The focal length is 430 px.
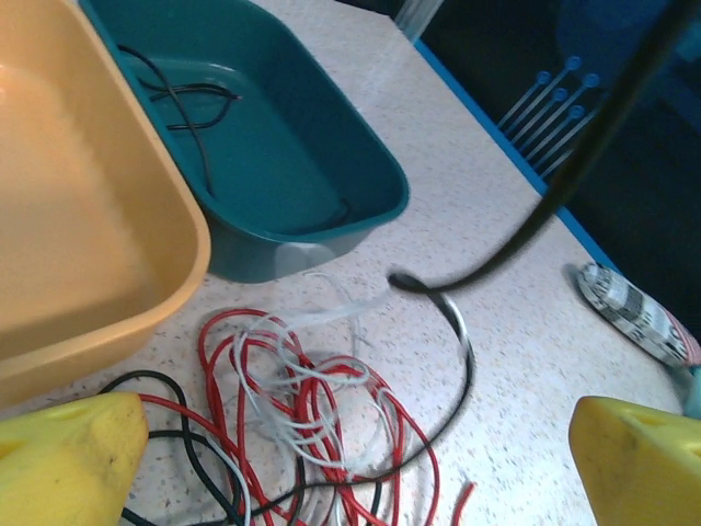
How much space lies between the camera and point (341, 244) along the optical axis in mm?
273

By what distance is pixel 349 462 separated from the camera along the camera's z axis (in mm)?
238

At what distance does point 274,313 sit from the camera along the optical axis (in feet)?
0.887

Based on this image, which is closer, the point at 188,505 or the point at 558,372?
the point at 188,505

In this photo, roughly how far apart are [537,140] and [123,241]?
609mm

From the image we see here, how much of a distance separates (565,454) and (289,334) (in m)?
0.233

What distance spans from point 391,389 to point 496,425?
3.55 inches

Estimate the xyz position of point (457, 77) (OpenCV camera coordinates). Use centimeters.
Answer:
(18.4, -31.9, 73.1)

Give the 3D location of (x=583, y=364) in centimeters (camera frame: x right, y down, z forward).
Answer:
(22.2, 9.7, 40.4)

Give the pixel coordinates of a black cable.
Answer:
(570,170)

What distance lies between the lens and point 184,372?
0.732ft

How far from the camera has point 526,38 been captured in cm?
63.6

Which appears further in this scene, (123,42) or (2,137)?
(123,42)

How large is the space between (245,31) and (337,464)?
0.348 m

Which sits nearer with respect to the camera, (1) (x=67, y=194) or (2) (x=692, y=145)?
(1) (x=67, y=194)

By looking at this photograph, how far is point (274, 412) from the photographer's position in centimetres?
23.3

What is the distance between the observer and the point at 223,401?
0.224 m

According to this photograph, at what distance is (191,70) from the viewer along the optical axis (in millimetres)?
363
